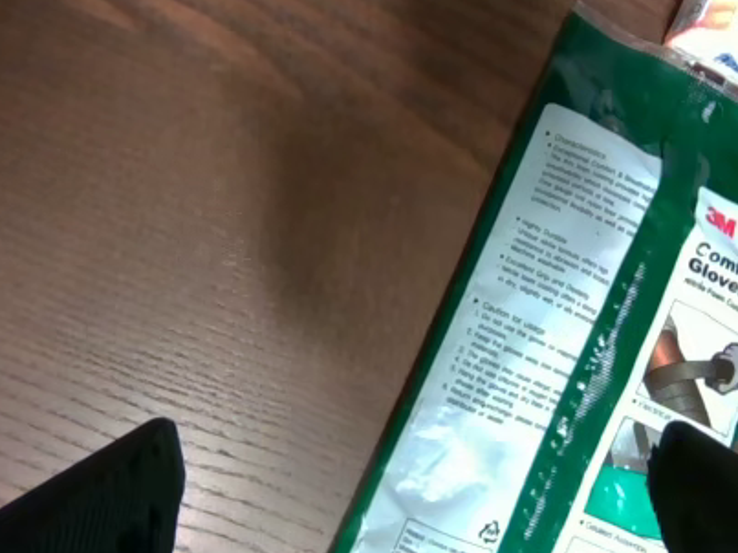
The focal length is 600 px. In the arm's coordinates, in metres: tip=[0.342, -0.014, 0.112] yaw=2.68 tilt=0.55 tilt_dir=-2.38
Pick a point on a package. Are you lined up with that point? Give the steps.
Package: pixel (654, 224)
Where the gripper would land: (340, 357)
Offset right in the image: about 0.118 m
Offset up in the image: about 0.050 m
Image right, in the arm's axes = (cos(yaw), sin(yaw)) = (cos(2.68), sin(2.68)) = (-0.895, 0.445)
Image up, in the arm's axes = (-sin(yaw), cos(yaw)) = (-0.445, -0.895)
Move = offset right * image right + offset up * image up = 0.118 * (-0.895, 0.445) + 0.050 * (-0.445, -0.895) = (-0.128, 0.008) m
Goal = tip + move = (0.342, -0.014) + (-0.128, 0.008) = (0.214, -0.006) m
Length of the move = sqrt((-0.128)^2 + 0.008^2) = 0.128 m
Lined up (within 0.02 m)? 0.128 >= 0.02, so no
